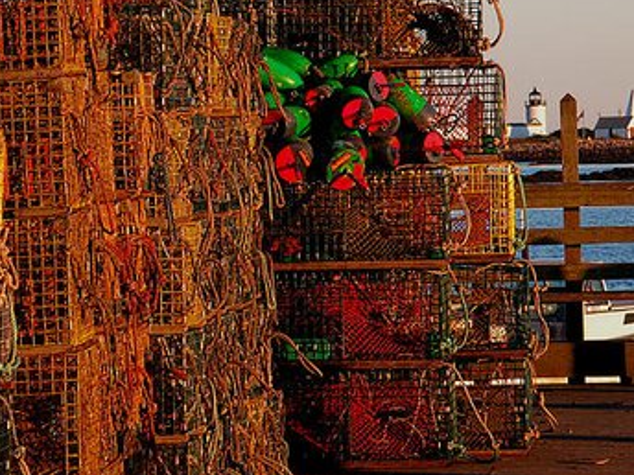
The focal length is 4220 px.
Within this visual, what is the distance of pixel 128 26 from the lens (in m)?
19.7

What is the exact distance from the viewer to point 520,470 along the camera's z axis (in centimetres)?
2417

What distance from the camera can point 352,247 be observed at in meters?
24.3

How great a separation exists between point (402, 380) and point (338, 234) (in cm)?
94

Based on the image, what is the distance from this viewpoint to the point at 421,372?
2448 centimetres

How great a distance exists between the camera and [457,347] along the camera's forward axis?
2486cm

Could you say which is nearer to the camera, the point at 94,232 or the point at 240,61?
the point at 94,232

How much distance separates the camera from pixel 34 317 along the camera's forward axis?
16.9m

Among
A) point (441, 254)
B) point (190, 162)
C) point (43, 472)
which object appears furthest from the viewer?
point (441, 254)

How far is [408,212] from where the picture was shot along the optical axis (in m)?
24.2

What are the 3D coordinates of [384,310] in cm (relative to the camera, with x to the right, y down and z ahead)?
(39, 42, 2433)

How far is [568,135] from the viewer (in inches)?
1339

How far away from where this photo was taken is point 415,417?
24.5 m

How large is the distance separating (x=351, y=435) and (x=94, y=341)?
23.2 ft

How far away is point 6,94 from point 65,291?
0.82m

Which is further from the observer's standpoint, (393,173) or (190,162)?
(393,173)

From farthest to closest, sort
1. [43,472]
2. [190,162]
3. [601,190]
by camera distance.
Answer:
[601,190], [190,162], [43,472]

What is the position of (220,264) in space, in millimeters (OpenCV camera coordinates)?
(-482, 133, 21031)

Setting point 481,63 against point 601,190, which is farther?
point 601,190

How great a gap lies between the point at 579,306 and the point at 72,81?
1608cm

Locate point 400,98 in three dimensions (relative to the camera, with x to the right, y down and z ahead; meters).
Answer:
(0.49, -0.81, 24.53)

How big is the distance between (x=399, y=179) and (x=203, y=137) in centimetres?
409

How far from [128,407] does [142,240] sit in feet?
2.52
